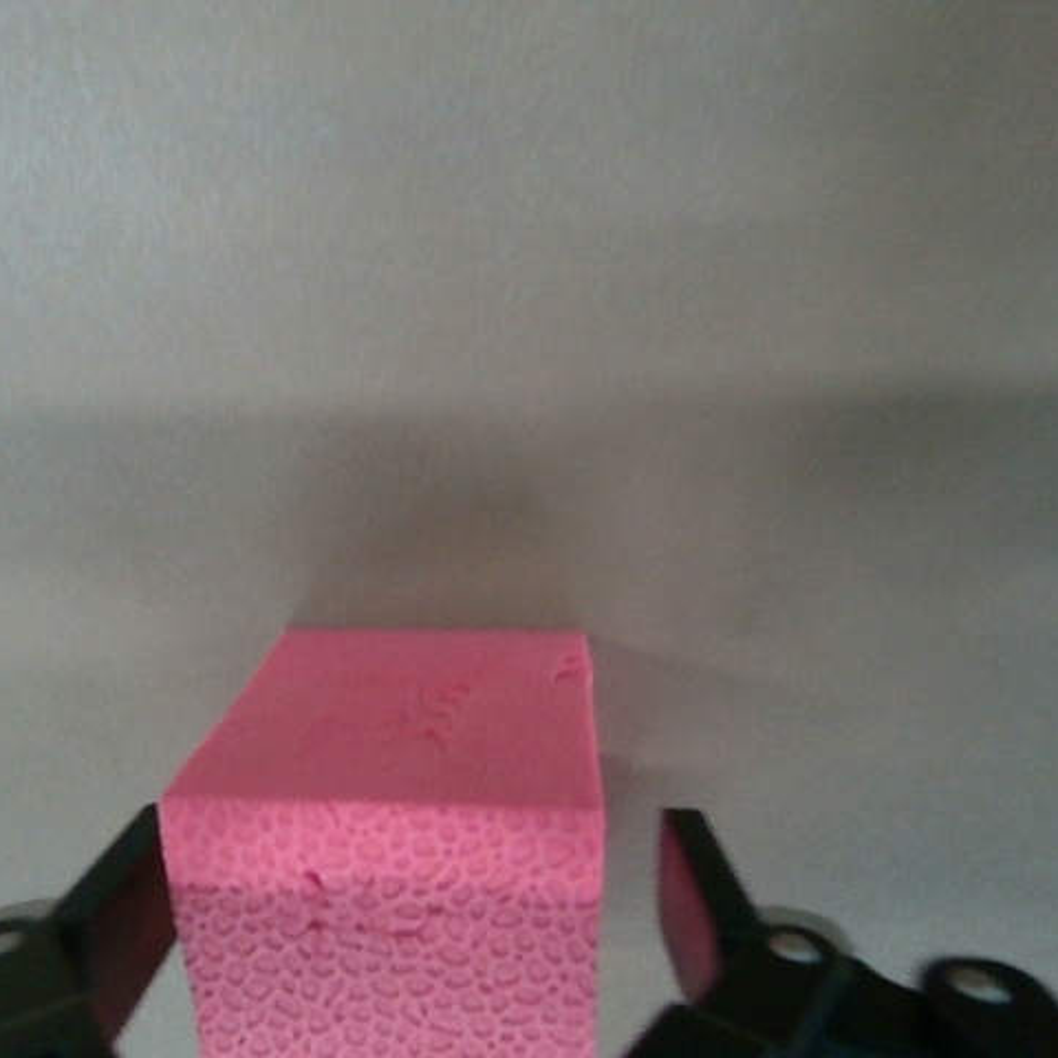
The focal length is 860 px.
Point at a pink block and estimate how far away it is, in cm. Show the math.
Pixel: (384, 821)
Edges: (164, 844), (602, 844)
Span in the image = 602 - 164 = 438 px
Actual span ≈ 5.8 cm
Distance from the camera = focal length * actual span / span in the image = 860 * 5.8 / 438 = 11.4 cm
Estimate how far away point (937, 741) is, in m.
0.168
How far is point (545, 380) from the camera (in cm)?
15.3
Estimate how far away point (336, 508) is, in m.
0.163
